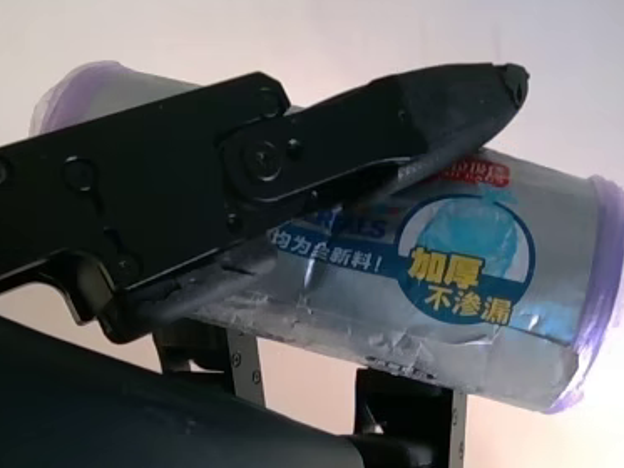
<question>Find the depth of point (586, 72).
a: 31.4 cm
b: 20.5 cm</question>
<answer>b</answer>
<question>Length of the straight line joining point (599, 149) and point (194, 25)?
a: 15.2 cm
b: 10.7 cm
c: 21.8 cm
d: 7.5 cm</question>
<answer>a</answer>
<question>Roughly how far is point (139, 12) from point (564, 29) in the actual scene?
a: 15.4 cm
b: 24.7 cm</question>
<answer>a</answer>
